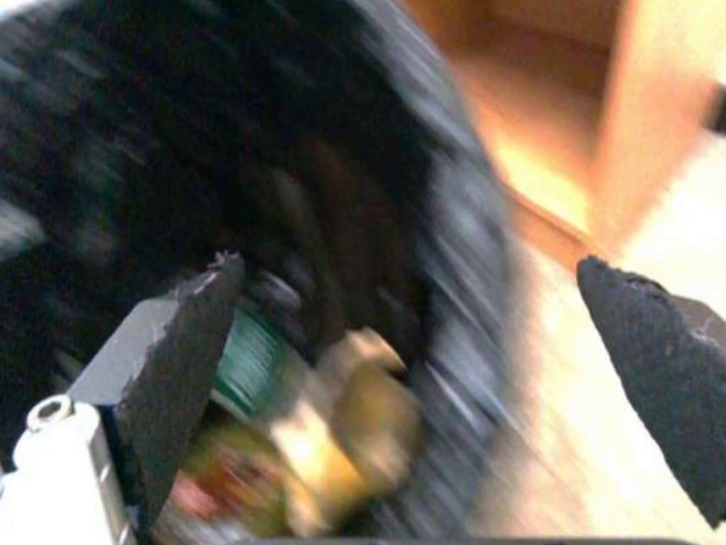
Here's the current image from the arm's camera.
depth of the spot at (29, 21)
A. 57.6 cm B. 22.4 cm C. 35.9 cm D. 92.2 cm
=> B
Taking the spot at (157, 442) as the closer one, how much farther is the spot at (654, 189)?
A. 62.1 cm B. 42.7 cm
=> B
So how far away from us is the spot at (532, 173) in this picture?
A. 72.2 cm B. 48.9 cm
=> B
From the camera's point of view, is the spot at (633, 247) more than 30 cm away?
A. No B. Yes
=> B
